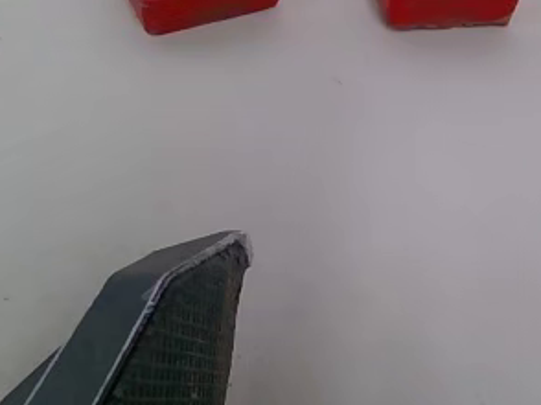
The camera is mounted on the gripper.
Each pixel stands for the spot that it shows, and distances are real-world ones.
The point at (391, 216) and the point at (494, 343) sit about 3.0cm from each other.
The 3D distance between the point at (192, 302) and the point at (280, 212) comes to 5.1cm.
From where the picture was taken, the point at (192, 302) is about 8.2cm away.
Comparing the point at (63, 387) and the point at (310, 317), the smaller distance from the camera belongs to the point at (63, 387).
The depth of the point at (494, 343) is 11.4cm.
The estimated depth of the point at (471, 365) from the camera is 11.2cm.
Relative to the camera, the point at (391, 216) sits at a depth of 13.0cm.
